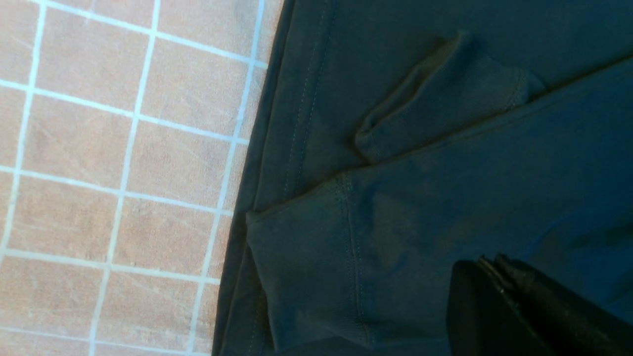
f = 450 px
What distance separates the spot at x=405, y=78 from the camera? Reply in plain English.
The z-distance from the camera to the spot at x=405, y=78 is 9.3 in.

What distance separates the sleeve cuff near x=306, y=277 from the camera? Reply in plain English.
The z-distance from the camera to the sleeve cuff near x=306, y=277 is 9.7 in.

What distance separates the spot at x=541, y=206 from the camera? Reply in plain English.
The z-distance from the camera to the spot at x=541, y=206 is 10.6 in.

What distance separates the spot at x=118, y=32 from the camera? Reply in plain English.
The z-distance from the camera to the spot at x=118, y=32 is 8.1 in.

